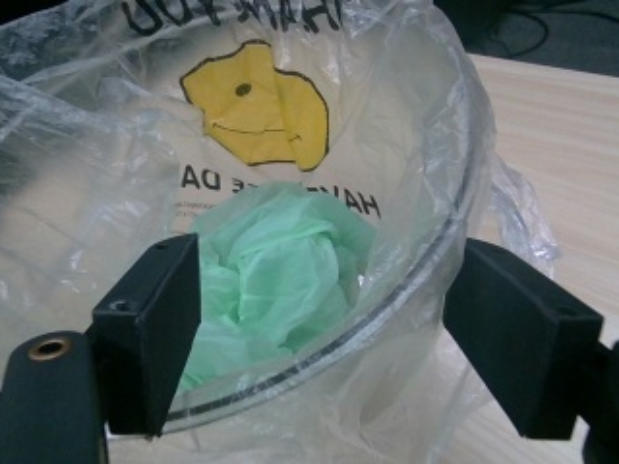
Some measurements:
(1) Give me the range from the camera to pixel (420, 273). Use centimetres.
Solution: About 8.9 centimetres.
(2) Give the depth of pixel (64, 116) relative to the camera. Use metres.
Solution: Roughly 0.205 metres from the viewpoint.
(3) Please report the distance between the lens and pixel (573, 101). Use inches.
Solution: Roughly 12.4 inches.
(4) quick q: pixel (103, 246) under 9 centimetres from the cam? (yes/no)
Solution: No.
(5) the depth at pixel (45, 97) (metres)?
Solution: Looks like 0.200 metres.
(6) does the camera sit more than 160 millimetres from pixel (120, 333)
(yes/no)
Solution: No.
